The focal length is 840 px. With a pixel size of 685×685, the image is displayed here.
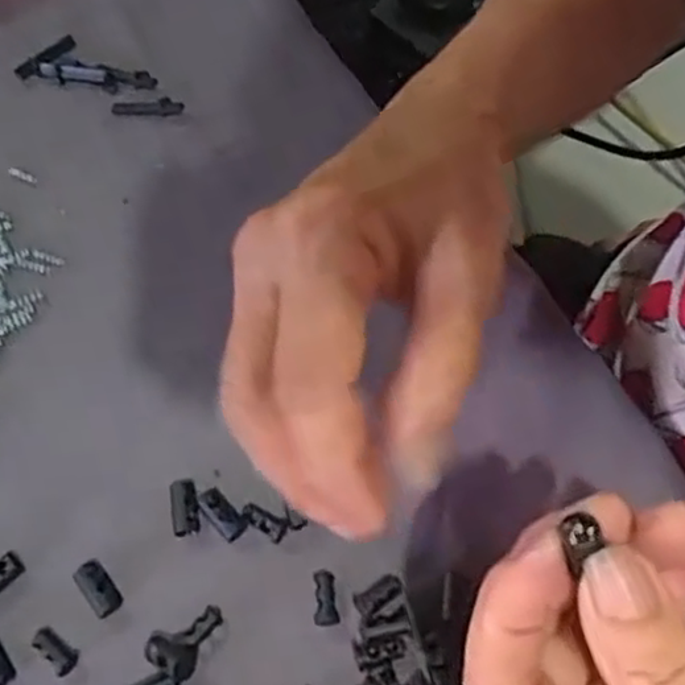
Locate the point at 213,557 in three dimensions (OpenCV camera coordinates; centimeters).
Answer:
(-4.6, 7.5, 29.7)

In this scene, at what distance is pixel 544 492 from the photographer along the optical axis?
307 millimetres

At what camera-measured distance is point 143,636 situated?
288 mm

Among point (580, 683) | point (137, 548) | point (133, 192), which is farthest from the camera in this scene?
point (133, 192)

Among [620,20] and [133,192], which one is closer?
[620,20]

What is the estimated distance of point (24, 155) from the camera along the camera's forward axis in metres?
0.372

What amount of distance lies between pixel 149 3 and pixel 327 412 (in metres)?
0.289

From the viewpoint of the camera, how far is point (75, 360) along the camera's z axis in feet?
1.074

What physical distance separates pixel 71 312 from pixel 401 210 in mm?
178

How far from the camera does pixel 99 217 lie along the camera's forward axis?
362 millimetres

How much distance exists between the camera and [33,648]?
0.282 metres

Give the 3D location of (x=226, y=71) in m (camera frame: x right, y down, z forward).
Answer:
(-0.056, -0.130, 0.393)

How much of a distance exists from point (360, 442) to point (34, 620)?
6.18 inches

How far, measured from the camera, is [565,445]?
12.37 inches

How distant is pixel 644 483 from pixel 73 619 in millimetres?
205

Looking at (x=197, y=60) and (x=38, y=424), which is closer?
(x=38, y=424)

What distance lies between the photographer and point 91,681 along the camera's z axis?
0.282 m

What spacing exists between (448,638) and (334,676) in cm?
3.9

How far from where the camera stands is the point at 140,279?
1.131 ft

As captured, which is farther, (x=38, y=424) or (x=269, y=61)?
(x=269, y=61)

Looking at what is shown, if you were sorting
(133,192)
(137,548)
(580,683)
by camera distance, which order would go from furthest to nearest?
(133,192)
(137,548)
(580,683)

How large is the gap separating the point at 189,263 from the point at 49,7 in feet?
0.538

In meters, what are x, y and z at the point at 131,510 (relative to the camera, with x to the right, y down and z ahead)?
(-0.077, 0.060, 0.303)
